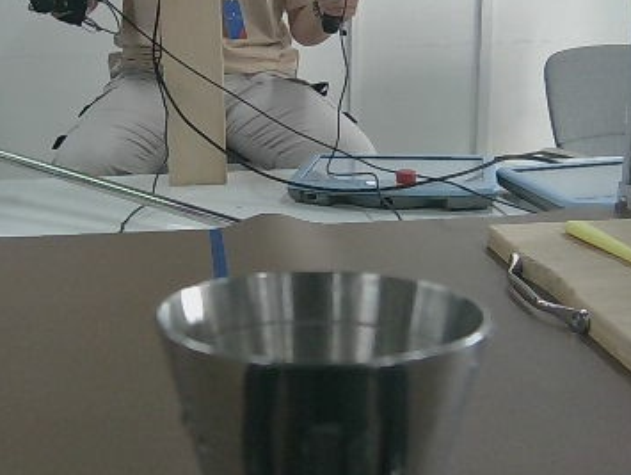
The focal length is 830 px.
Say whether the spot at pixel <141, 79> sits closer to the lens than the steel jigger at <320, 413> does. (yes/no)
No
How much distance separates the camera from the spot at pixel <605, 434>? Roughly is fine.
I'd say 402 mm.
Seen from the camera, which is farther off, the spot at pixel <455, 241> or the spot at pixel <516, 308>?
the spot at pixel <455, 241>
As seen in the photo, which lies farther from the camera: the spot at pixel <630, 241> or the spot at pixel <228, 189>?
The spot at pixel <228, 189> is the farther one.
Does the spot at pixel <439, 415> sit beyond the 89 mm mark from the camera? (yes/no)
Yes
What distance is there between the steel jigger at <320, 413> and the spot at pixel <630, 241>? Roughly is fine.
That's roughly 493 mm.
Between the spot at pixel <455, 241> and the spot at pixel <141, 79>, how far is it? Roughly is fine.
About 1078 mm, straight-line.
